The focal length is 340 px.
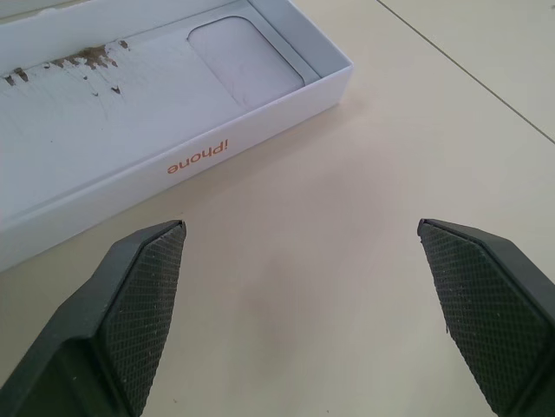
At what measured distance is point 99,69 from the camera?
193 millimetres

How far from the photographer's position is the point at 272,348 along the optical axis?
0.440 ft

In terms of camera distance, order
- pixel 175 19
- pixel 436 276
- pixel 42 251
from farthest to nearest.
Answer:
1. pixel 175 19
2. pixel 42 251
3. pixel 436 276

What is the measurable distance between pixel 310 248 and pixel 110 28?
0.171 meters

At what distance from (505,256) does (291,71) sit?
0.574 feet

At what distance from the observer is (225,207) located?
165mm

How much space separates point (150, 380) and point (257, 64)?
190mm

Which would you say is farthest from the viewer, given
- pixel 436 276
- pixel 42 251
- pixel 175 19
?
pixel 175 19

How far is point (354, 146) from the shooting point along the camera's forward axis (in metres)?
0.194

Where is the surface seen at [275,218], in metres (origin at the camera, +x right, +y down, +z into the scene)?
(0.001, 0.005, 0.166)

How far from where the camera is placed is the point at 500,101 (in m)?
0.231

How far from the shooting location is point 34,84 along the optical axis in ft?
0.596

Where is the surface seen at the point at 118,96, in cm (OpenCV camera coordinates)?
(-8.5, -6.1, 18.6)

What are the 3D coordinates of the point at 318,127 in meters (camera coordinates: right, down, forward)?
(0.026, -0.047, 0.197)

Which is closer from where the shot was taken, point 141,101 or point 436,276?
point 436,276

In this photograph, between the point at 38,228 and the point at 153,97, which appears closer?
the point at 38,228

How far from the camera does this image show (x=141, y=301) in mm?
69

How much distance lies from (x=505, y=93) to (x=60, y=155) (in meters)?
0.279

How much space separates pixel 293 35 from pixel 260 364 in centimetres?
18.4

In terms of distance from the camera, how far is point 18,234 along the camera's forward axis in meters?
0.125

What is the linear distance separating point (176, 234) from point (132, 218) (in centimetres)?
7.4

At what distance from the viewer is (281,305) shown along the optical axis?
0.470 feet
